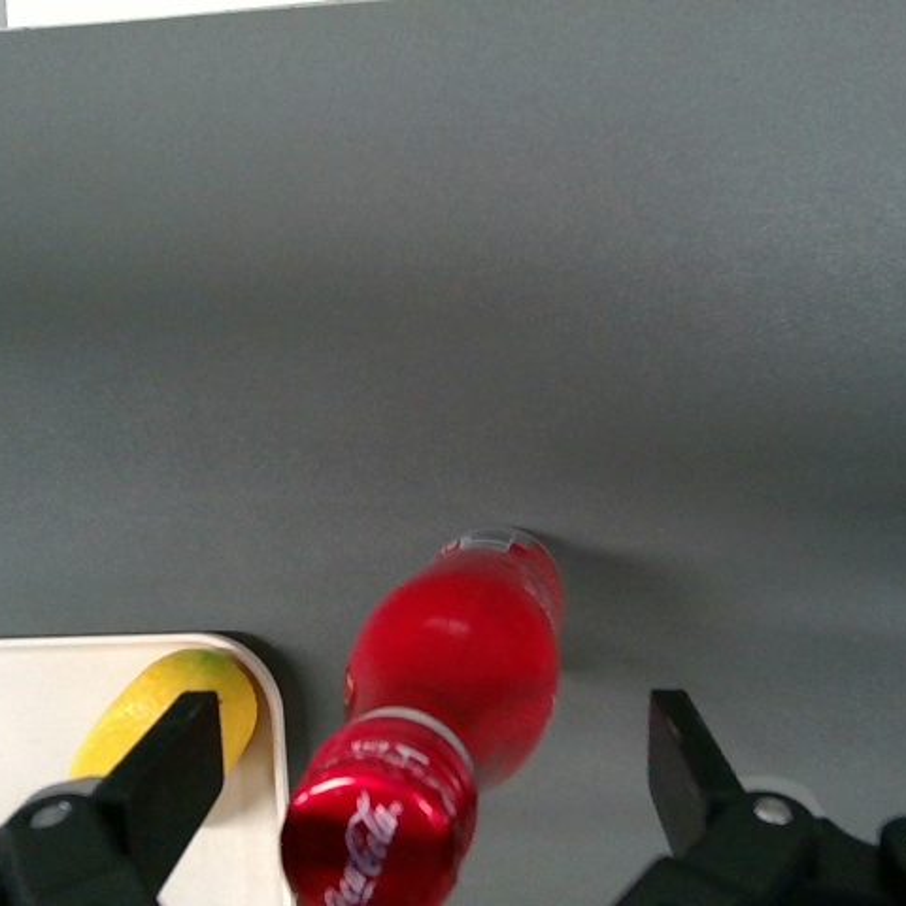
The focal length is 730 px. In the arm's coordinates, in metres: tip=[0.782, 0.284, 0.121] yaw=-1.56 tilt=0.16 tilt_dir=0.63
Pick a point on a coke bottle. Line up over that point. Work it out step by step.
Coke bottle: at (455, 663)
Where the gripper would land: (427, 703)
Gap right in the picture ≈ 0.007 m
Gap up in the picture ≈ 0.010 m
Picture right, in the arm's axes = (cos(yaw), sin(yaw)) = (cos(-1.56), sin(-1.56)) = (0.011, -1.000)
Picture up, in the arm's axes = (-sin(yaw), cos(yaw)) = (1.000, 0.011)
Move = gap right · picture right + gap up · picture up = 0.007 · (0.011, -1.000) + 0.010 · (1.000, 0.011) = (0.010, -0.007) m
Goal = tip + move = (0.782, 0.284) + (0.010, -0.007) = (0.792, 0.277) m
Distance to move = √(0.010² + (-0.007)²) = 0.012 m
Already lined up (within 0.02 m)? 0.012 < 0.02, so yes
